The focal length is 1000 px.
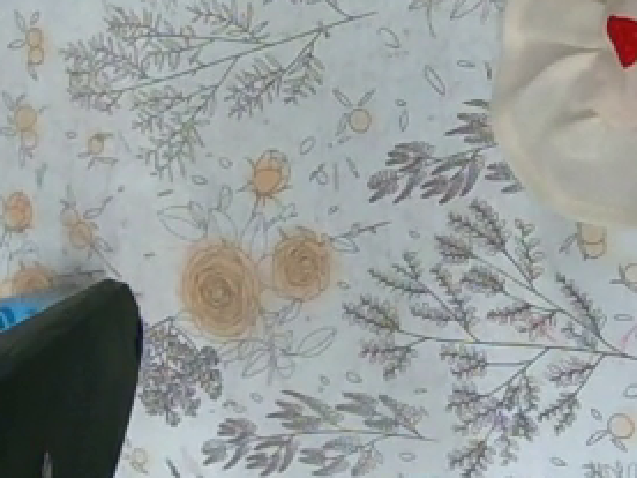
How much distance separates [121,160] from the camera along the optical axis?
17.57 inches

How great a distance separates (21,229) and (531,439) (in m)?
0.256

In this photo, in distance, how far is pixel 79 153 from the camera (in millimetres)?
457

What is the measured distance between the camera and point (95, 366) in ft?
0.435

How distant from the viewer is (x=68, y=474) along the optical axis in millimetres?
124

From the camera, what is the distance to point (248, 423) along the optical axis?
43.1 centimetres

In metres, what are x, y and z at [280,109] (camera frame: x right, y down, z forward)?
(-0.014, -0.052, 0.402)

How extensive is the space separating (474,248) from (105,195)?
0.574 ft

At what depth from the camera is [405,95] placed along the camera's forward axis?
1.226 feet

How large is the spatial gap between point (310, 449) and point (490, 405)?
0.272 ft

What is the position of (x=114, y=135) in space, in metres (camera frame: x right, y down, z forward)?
(-0.088, -0.046, 0.446)

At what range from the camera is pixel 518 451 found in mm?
370

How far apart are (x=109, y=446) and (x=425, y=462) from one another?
0.269 meters

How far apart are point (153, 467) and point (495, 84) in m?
0.238

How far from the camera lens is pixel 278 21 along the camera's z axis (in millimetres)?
397

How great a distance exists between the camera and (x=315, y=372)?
41.0 cm

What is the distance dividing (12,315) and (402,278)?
19.2 centimetres

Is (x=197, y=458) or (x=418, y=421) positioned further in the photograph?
(x=197, y=458)

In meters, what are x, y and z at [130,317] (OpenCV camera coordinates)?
(-0.026, 0.011, 0.147)

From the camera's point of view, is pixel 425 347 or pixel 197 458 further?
pixel 197 458
